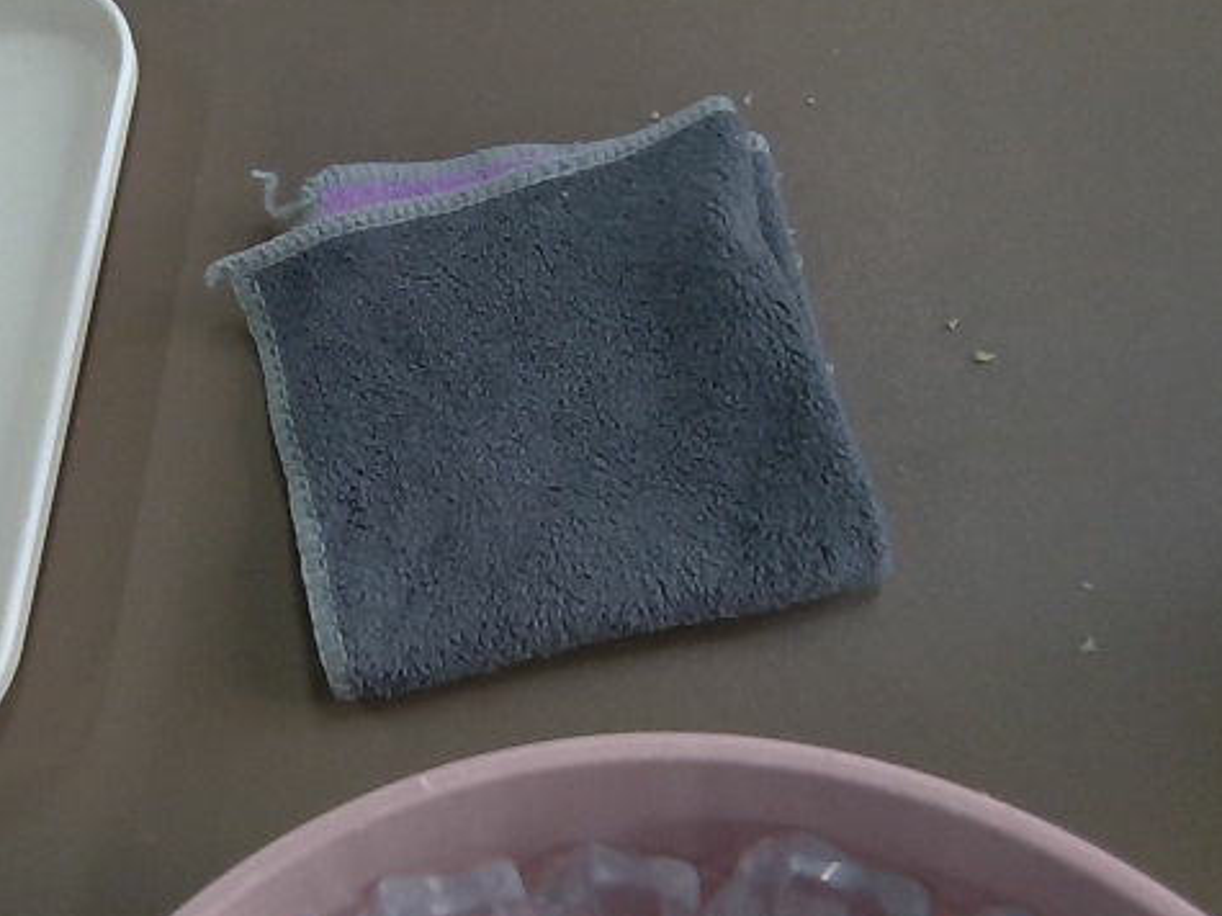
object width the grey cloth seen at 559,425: 12.1 cm
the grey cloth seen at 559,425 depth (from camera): 26.7 cm
